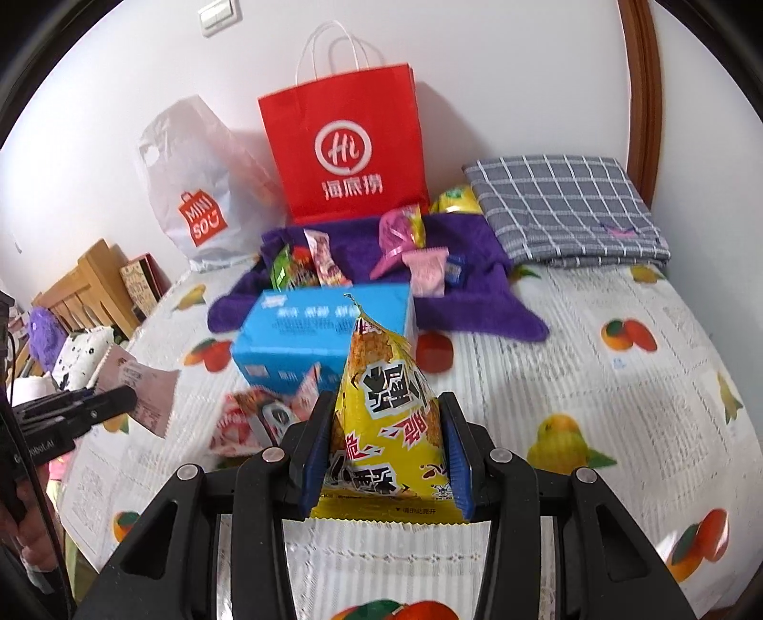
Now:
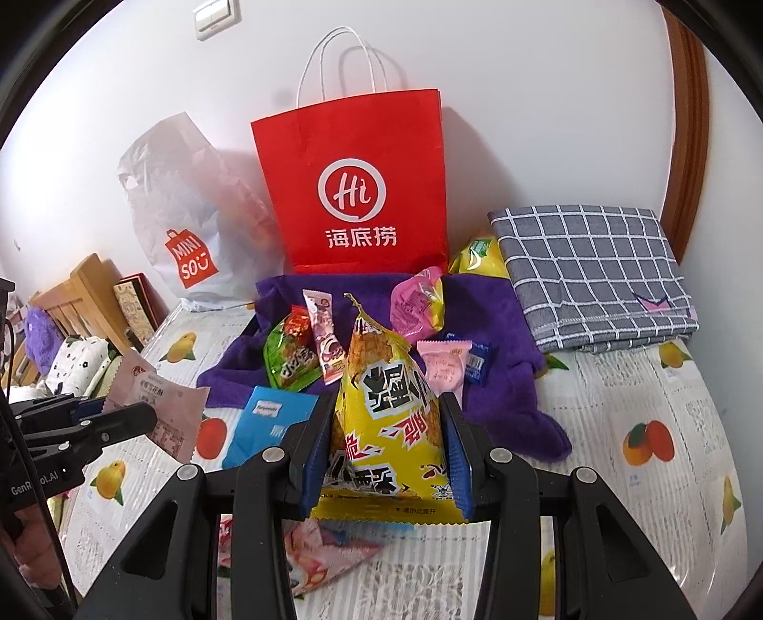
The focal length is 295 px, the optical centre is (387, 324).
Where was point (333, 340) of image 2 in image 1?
[331, 264]
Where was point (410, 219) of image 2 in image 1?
[393, 168]
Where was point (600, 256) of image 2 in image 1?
[565, 194]
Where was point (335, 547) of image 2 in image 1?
hidden
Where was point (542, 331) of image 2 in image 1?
[512, 245]
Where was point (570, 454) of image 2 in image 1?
[549, 337]
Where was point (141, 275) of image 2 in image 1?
[148, 256]
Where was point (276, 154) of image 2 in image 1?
[279, 123]
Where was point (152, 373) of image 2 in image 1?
moved
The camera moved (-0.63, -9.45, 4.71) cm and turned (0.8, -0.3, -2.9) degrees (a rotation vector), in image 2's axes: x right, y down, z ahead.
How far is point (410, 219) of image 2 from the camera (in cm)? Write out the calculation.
In image 1: (393, 168)
Lens distortion: too large to triangulate
Estimated depth ~ 34.4 cm
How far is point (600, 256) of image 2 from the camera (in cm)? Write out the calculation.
In image 1: (565, 194)
Lens distortion: too large to triangulate
Estimated depth ~ 34.9 cm
